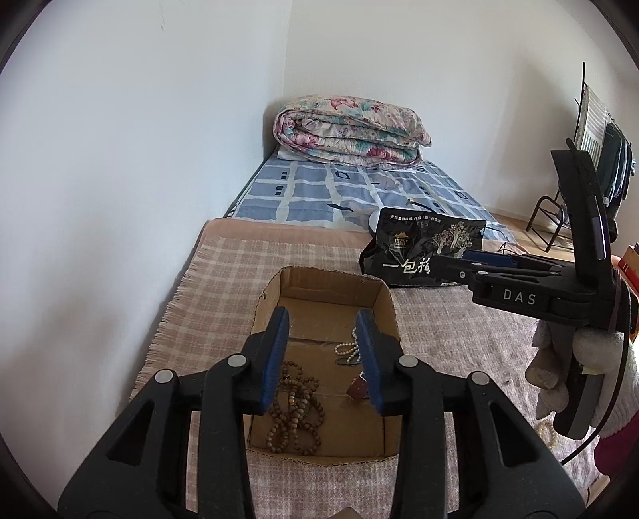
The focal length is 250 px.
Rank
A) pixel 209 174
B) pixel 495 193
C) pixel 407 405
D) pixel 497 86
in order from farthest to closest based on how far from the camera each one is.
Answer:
1. pixel 495 193
2. pixel 497 86
3. pixel 209 174
4. pixel 407 405

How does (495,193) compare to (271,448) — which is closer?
(271,448)

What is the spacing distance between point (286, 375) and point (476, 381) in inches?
10.19

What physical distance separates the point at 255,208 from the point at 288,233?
0.187 meters

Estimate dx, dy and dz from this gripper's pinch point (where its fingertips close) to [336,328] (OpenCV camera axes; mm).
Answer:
(23, 79, 222)

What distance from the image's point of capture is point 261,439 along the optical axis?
0.207 meters

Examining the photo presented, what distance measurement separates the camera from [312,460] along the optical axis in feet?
0.579

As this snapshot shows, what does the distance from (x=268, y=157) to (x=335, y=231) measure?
2.645 feet

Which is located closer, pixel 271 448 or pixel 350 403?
pixel 271 448

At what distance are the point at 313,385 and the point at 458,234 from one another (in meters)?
0.354

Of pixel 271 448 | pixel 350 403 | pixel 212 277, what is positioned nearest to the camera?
pixel 271 448

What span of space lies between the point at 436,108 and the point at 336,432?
1771 millimetres

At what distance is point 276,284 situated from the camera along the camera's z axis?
0.356 metres

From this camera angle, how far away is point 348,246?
534 mm

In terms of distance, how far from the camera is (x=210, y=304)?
0.364m

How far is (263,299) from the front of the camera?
1.045 ft

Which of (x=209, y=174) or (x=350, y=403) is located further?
(x=209, y=174)

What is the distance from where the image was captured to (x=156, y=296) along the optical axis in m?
0.334

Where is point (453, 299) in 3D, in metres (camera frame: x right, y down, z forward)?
(0.259, 0.093, 0.427)

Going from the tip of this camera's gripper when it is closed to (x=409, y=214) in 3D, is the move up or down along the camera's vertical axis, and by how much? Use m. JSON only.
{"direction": "up", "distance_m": 0.096}

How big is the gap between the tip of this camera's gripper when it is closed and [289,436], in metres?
0.193

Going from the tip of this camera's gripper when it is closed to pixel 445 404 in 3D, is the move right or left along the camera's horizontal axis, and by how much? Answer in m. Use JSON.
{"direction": "right", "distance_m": 0.041}

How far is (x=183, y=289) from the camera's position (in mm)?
373

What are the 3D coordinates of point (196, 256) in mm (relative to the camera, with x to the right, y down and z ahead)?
(-244, 9, 441)

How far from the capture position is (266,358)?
0.080 m

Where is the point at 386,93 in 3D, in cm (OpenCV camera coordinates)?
(41.6, -100.2, 127.9)

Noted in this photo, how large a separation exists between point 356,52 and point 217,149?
48.15 inches
